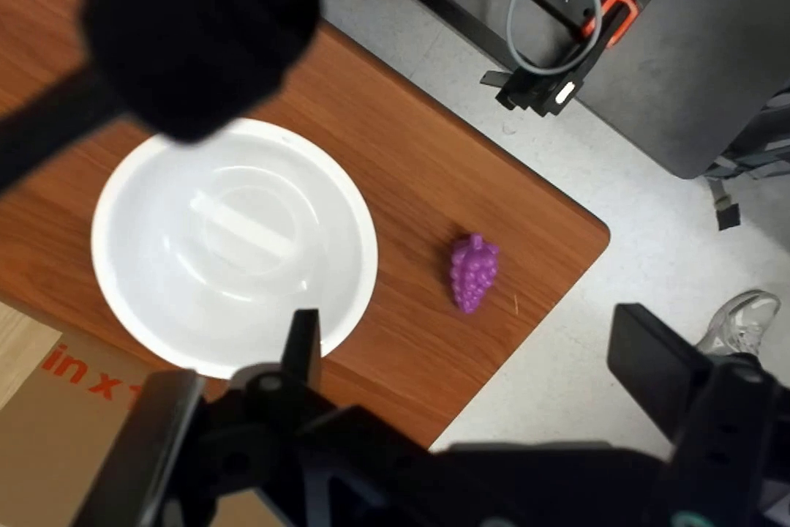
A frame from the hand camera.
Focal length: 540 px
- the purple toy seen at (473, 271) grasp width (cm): 3.6
